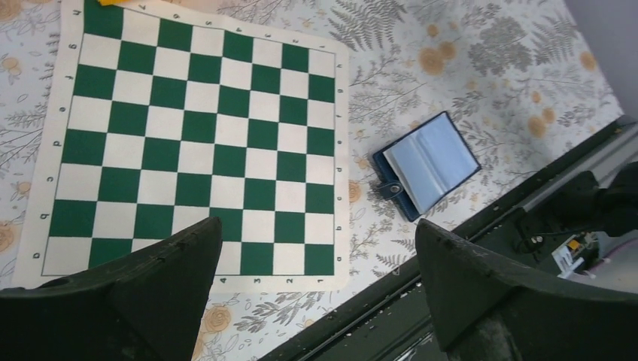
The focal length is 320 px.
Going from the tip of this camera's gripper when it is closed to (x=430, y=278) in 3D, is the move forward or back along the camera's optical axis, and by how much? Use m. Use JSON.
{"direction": "back", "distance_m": 0.023}

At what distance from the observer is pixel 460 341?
99mm

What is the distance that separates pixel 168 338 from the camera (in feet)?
0.320

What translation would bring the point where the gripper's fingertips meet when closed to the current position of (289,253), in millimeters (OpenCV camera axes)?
(-34, 63, 230)

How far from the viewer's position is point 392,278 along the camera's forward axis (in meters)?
0.416

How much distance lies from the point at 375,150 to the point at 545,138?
0.326 meters

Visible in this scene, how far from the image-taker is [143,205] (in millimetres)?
341

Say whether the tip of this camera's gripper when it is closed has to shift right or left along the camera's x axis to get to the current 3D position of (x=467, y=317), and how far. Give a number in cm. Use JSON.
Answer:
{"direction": "right", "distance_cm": 4.5}

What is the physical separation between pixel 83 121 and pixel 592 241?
749 mm

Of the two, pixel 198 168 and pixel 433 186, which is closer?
pixel 198 168

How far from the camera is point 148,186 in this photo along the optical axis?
0.346 metres

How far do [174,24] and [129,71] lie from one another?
8.1 centimetres

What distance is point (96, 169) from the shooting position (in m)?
0.334

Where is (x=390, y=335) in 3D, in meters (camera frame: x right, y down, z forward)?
(0.086, 0.188, 0.398)

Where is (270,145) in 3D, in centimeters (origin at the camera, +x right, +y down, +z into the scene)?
(-6.1, -4.7, 39.5)

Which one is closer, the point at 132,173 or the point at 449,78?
the point at 132,173

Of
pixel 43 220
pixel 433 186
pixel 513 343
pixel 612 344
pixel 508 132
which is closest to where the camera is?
pixel 612 344

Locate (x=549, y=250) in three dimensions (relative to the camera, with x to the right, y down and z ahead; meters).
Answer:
(0.355, 0.102, 0.496)

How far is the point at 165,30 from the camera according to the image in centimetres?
38.1

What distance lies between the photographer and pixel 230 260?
358mm

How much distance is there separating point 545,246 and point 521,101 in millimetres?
242

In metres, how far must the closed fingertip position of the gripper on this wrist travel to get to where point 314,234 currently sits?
0.246

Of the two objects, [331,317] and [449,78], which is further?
[449,78]

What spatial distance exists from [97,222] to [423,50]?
0.491 metres

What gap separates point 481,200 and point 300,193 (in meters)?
0.279

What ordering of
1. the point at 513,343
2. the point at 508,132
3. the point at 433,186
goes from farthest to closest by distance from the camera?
1. the point at 508,132
2. the point at 433,186
3. the point at 513,343

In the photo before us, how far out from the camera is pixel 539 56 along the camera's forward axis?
1.892ft
